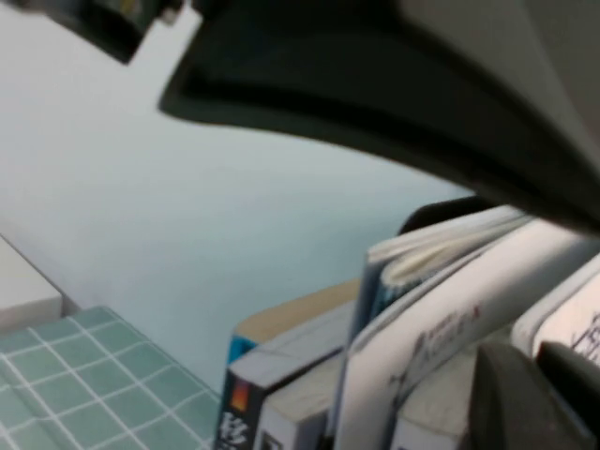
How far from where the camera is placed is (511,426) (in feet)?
0.270

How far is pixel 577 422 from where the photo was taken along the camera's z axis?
0.084m

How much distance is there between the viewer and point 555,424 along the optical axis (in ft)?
0.271

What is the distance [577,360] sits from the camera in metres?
0.104

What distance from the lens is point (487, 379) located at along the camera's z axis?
0.102m
